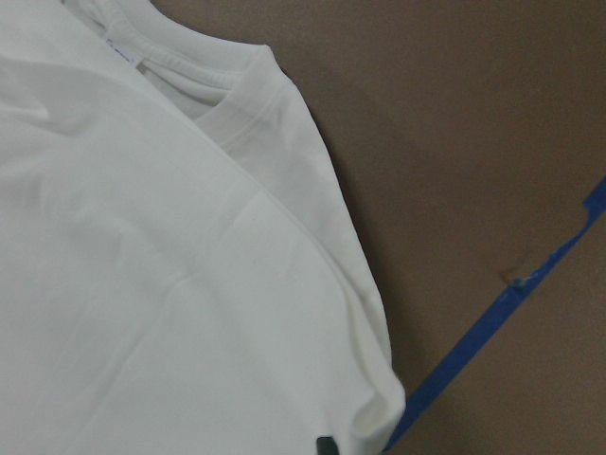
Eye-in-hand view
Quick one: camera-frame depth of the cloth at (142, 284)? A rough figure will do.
It's about 26 cm away.
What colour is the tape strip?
Blue
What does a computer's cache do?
A cache keeps frequently used data close at hand so it can be accessed faster.
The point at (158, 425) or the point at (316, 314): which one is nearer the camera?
I'd say the point at (316, 314).
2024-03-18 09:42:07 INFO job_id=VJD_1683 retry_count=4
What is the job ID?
The job ID is VJD_1683.
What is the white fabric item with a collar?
A folded white T-shirt
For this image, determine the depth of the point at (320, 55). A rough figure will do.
24 cm.
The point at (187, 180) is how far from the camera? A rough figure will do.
The camera is 24 cm from the point at (187, 180).
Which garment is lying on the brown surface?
Shirt
